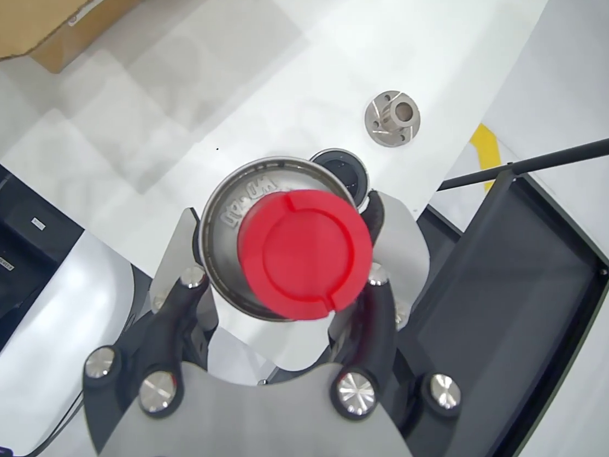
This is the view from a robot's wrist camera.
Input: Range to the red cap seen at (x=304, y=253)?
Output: 7.2 centimetres.
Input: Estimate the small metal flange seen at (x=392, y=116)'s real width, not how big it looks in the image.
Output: 5.1 centimetres.
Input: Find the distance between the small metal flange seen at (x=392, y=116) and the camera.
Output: 24.1 centimetres.
